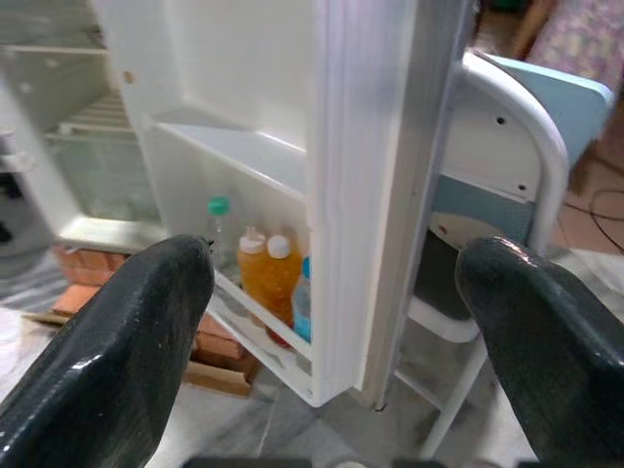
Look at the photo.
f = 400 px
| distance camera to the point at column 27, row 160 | 32.7 in |
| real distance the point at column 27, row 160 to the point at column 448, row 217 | 33.0 in |
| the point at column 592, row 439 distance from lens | 2.4 in |
